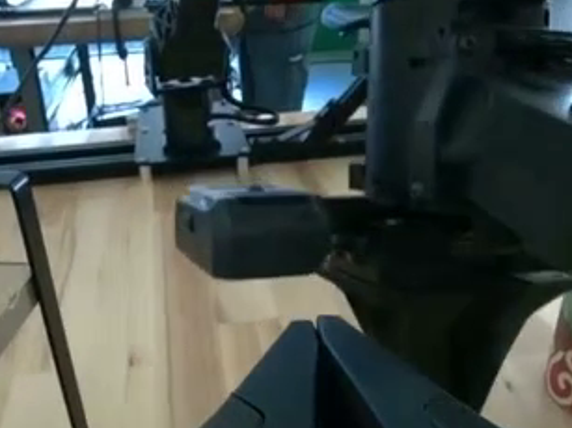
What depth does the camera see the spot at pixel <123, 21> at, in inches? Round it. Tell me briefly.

Looking through the camera, the spot at pixel <123, 21> is about 69 inches away.

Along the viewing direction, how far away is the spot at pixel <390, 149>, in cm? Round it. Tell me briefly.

Relative to the camera, the spot at pixel <390, 149> sits at a depth of 20 centimeters.

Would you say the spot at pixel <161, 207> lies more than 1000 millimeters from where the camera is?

no

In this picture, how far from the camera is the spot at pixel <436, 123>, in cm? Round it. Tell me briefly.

The spot at pixel <436, 123> appears at a camera distance of 18 centimeters.

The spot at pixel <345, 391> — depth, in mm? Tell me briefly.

In camera coordinates, the spot at pixel <345, 391> has a depth of 80 millimeters.

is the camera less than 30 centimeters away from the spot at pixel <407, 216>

yes

